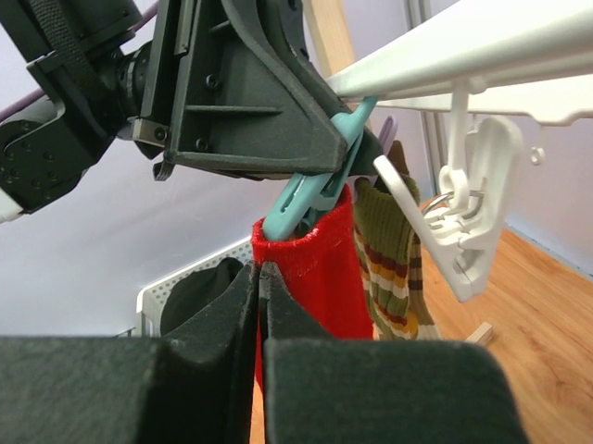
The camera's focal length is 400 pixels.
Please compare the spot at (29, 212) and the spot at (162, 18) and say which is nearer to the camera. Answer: the spot at (162, 18)
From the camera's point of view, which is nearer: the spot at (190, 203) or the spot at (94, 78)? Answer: the spot at (94, 78)
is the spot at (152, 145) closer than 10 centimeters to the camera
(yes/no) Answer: no
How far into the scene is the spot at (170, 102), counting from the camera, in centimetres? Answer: approx. 19.1 centimeters
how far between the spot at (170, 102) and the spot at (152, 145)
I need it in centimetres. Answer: approx. 2.3 centimeters
